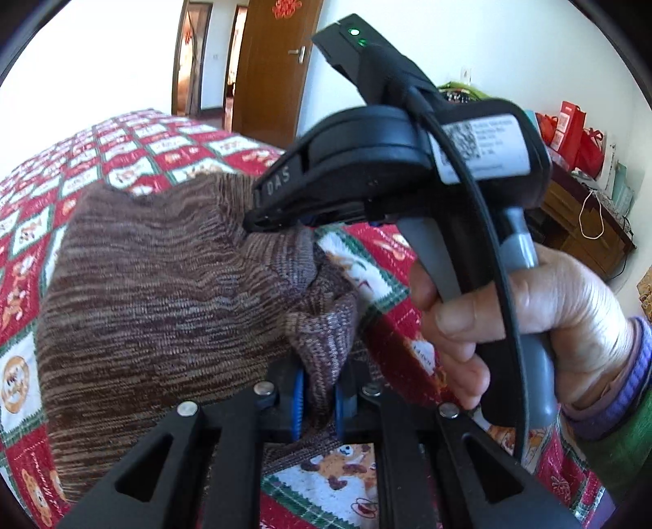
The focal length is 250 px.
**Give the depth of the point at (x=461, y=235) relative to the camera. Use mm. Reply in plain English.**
The camera sees the point at (x=461, y=235) at a depth of 77 mm.

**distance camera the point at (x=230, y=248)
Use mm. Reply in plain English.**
The range from the camera to the point at (x=230, y=248) is 155 mm.

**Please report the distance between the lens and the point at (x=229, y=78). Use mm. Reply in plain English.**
The scene depth at the point at (x=229, y=78) is 2872 mm.

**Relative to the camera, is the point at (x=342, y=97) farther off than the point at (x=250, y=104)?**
no

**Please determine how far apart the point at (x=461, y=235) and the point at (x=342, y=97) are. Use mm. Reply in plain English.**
The real-world distance between the point at (x=461, y=235) and the point at (x=342, y=97) is approximately 2004 mm.

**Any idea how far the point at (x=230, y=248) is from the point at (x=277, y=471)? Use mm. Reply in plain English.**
Measured point to point, the point at (x=230, y=248) and the point at (x=277, y=471) are 134 mm apart.

